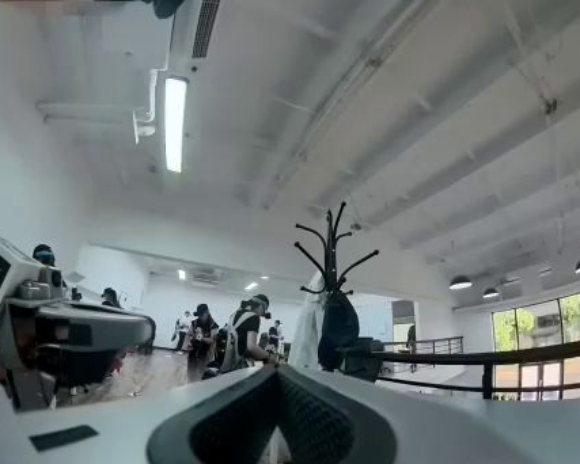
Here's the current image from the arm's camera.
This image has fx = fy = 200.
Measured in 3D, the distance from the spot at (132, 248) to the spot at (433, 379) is 22 ft.
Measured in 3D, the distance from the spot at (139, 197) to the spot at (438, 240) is 21 ft.
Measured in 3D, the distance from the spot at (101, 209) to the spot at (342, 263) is 16 ft.
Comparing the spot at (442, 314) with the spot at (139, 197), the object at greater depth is the spot at (442, 314).
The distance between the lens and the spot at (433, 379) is 11 ft.
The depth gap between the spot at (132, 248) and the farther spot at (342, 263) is 5 ft.
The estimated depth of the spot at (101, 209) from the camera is 9 ft.
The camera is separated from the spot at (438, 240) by 14 ft.
